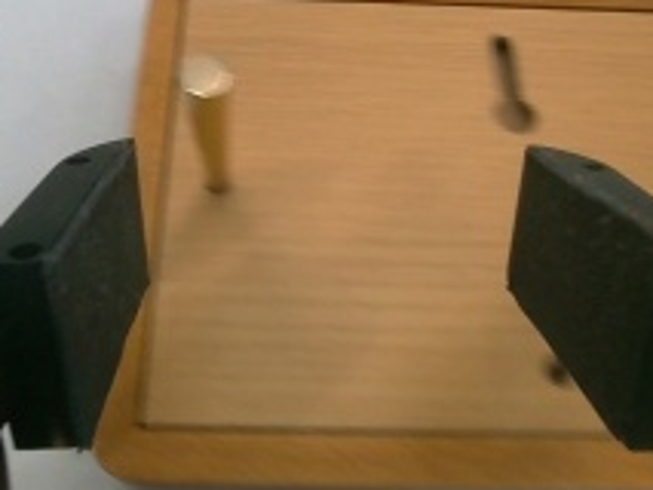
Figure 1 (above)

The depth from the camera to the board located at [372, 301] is 0.132 meters.
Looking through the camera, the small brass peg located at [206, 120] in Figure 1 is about 0.122 meters away.
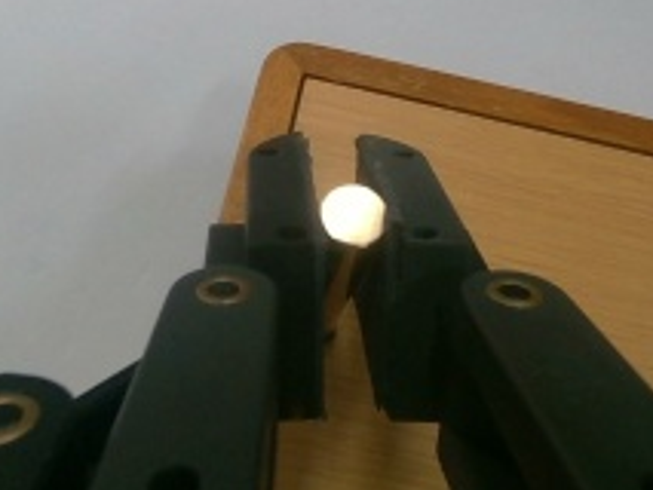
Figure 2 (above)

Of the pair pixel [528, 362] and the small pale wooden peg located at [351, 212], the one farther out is the small pale wooden peg located at [351, 212].
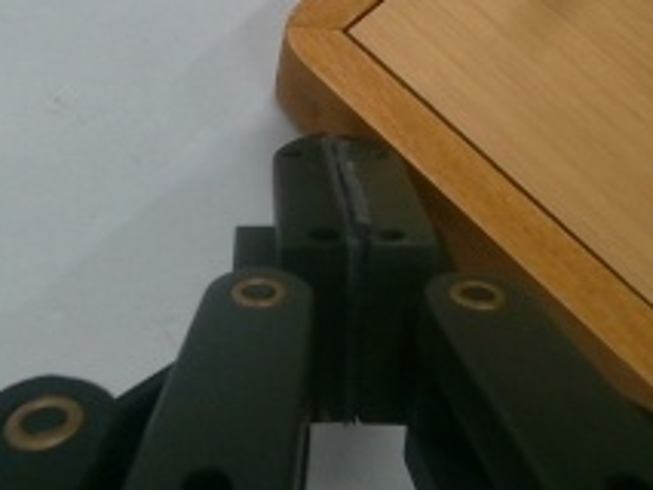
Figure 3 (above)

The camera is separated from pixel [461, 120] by 0.097 meters.
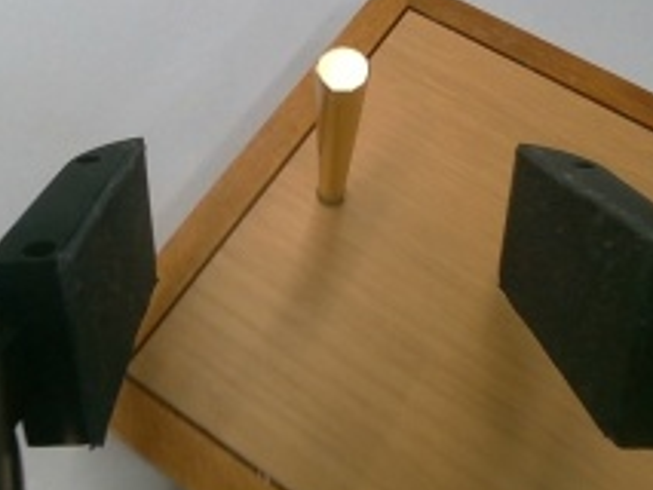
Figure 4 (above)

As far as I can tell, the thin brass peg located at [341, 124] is 0.105 meters from the camera.
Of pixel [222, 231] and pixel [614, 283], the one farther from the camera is pixel [222, 231].
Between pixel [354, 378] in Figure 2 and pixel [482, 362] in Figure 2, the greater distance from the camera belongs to pixel [354, 378] in Figure 2.
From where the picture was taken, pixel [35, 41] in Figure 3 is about 0.118 meters away.
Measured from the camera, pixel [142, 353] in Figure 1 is 0.124 meters away.
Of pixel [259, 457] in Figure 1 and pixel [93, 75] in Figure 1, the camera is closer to pixel [259, 457] in Figure 1.
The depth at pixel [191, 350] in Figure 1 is 0.125 meters.
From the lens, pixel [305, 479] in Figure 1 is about 0.117 meters away.
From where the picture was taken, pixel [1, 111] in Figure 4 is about 0.161 meters away.
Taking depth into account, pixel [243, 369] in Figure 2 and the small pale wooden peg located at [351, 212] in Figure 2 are 0.038 meters apart.
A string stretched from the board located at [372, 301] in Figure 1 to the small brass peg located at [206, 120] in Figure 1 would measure 0.047 meters.
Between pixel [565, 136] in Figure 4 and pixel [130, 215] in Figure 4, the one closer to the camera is pixel [130, 215] in Figure 4.
